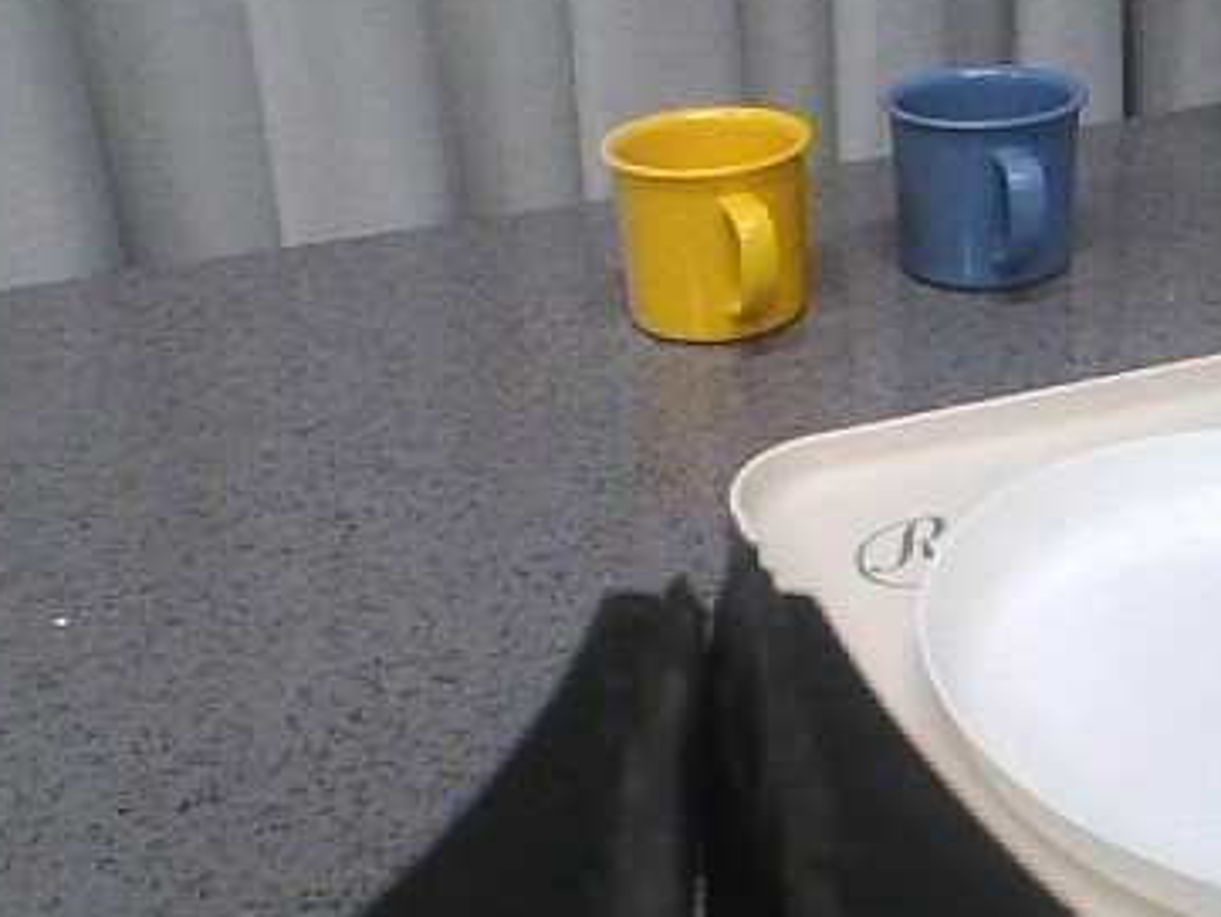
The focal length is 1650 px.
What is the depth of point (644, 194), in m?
0.59
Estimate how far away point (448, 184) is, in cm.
75.5
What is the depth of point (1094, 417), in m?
0.52
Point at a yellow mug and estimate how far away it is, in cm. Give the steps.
Pixel: (708, 174)
Edges: (620, 223), (806, 223)
Size in the image = 806 - 620 = 186 px
True size: about 6.8 cm
Distance from the camera = focal length * true size / size in the image = 1650 * 6.8 / 186 = 60.3 cm
